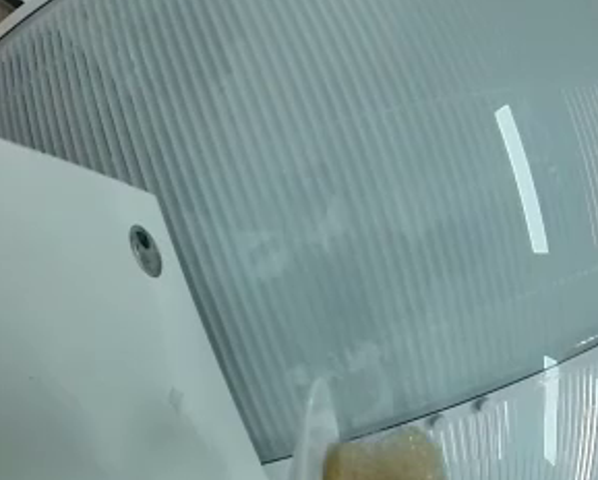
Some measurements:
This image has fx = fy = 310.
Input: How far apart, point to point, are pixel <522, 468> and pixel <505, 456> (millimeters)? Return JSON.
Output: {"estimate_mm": 78}
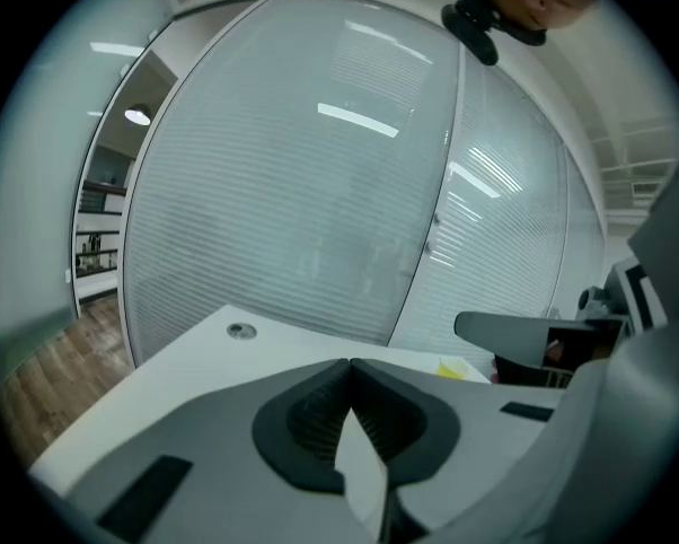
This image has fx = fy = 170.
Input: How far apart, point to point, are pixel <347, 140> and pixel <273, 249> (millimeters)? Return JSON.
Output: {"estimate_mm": 391}
